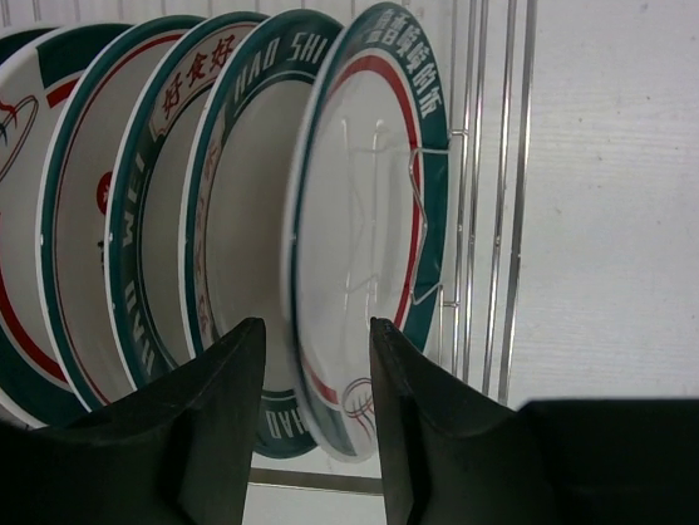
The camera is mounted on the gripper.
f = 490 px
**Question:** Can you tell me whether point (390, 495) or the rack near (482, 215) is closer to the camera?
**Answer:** point (390, 495)

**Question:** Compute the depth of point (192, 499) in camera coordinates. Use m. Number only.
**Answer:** 0.072

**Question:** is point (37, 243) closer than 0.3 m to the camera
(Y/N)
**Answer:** Y

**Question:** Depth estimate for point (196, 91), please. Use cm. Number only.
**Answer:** 18.3

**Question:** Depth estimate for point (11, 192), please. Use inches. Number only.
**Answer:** 7.1

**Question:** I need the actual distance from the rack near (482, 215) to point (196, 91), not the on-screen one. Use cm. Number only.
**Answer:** 20.7

